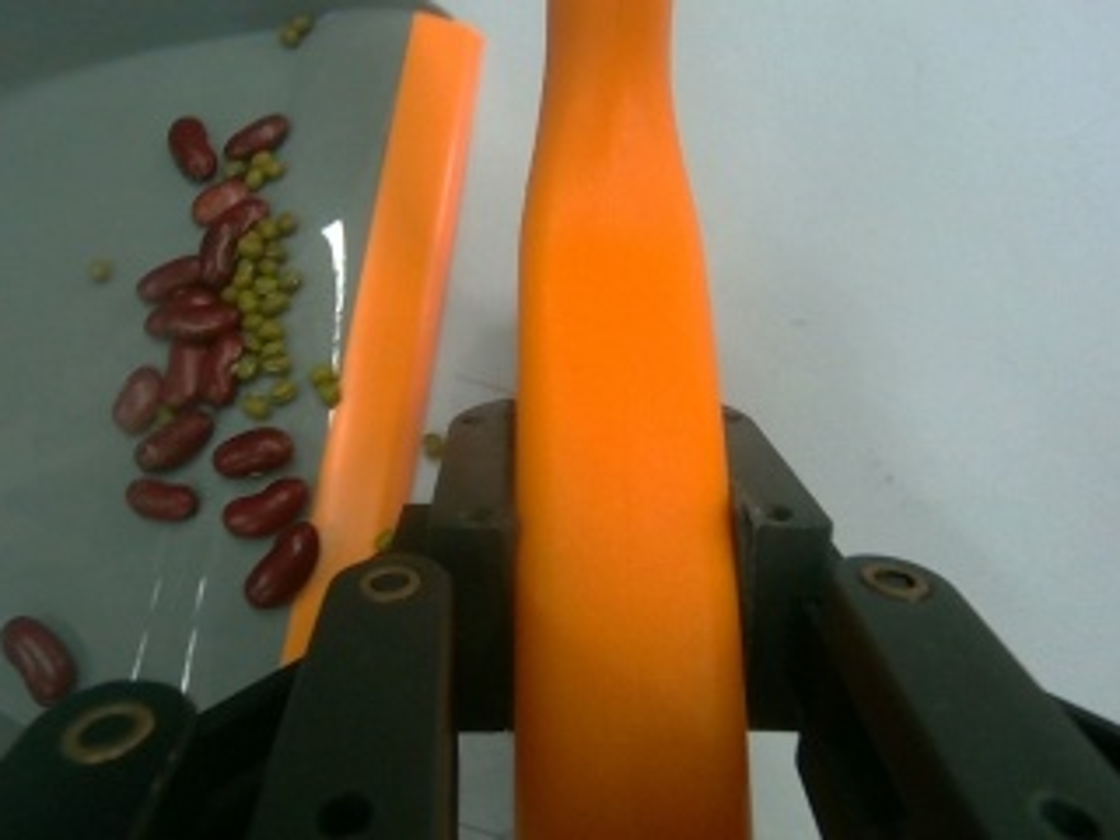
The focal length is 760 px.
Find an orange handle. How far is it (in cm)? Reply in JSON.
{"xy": [628, 705], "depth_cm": 7.2}
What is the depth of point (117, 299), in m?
0.163
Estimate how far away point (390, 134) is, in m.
0.165
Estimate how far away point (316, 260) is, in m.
0.159
